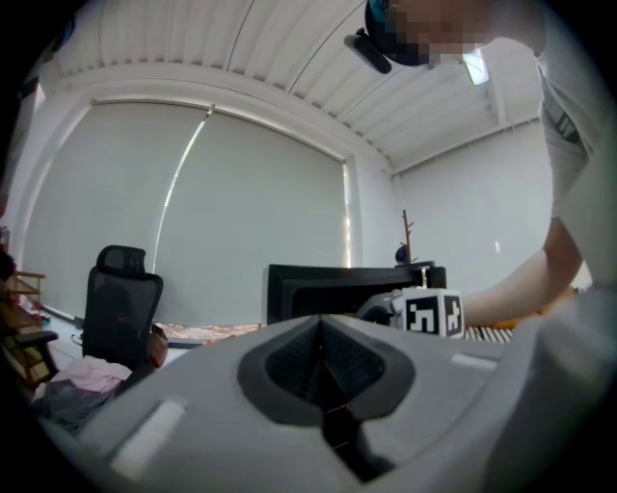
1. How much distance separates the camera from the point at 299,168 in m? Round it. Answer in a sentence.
From the lens, the point at 299,168 is about 2.9 m away.
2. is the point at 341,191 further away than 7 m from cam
no
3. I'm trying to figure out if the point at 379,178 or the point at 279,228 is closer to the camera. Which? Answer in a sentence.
Of the point at 379,178 and the point at 279,228, nearest the camera position is the point at 279,228.
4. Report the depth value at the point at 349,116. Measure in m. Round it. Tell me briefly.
The point at 349,116 sits 2.8 m from the camera.
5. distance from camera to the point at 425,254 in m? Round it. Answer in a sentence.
Along the camera's viewing axis, the point at 425,254 is 3.3 m out.
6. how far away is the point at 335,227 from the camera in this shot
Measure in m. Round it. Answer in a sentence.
The photo places the point at 335,227 at a depth of 3.2 m.
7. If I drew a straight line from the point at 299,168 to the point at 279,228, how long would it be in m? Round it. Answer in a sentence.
Between the point at 299,168 and the point at 279,228, the distance is 1.4 m.
